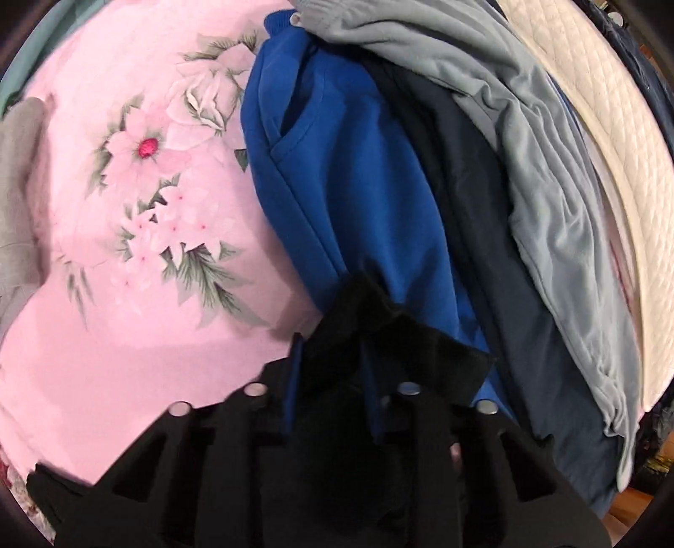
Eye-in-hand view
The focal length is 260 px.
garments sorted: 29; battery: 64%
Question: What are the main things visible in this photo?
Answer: Clothes, a floral sheet, a mattress edge and a gripper

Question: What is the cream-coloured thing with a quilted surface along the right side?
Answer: The edge of a mattress

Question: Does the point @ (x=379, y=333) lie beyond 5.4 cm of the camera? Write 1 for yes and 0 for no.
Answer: 1

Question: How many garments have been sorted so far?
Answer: 29 garments

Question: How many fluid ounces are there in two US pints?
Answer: Two US pints contain 32 US fluid ounces.

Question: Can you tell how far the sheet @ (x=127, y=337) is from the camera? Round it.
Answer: I'd estimate 10 cm.

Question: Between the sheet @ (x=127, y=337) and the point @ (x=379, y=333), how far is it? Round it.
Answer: Somewhere around 13 cm.

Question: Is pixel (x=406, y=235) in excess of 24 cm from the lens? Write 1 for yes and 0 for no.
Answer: 0

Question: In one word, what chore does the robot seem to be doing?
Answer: Laundry

